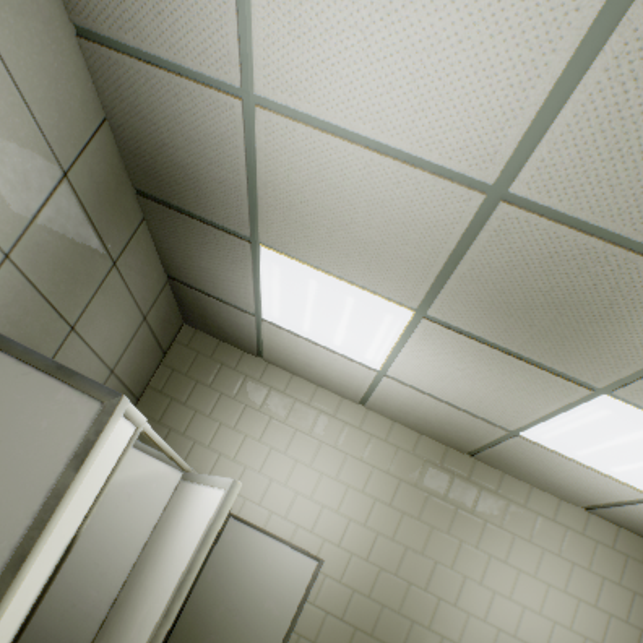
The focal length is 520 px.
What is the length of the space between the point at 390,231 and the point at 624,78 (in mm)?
1043

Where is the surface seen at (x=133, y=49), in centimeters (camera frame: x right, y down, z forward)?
(-77, -107, 218)

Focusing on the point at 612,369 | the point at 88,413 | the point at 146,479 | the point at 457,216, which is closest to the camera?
the point at 88,413

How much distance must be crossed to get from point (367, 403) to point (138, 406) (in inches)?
79.9

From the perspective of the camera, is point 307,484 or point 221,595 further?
point 307,484

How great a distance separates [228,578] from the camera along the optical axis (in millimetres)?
3680

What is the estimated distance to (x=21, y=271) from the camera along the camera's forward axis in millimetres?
2385

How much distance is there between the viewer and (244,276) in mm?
3451

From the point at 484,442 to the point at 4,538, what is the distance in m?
3.75

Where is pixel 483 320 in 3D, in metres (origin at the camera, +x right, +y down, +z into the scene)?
(0.79, 0.02, 2.74)

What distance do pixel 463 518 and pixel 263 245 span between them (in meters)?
2.88

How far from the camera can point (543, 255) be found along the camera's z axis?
2199 millimetres

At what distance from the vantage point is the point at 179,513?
5.33ft

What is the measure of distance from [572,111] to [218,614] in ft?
12.0

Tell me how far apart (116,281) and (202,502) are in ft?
7.37

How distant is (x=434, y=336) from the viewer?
3.08m

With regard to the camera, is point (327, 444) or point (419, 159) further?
point (327, 444)

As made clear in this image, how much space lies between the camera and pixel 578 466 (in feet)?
12.3

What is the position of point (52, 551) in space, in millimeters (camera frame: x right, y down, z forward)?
(-588, 503, 1019)

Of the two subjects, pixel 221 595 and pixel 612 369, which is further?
pixel 221 595

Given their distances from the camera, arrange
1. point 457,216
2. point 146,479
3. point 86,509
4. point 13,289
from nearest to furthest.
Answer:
point 86,509, point 146,479, point 457,216, point 13,289

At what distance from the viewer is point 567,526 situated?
4390 mm

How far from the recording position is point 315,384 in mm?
4666
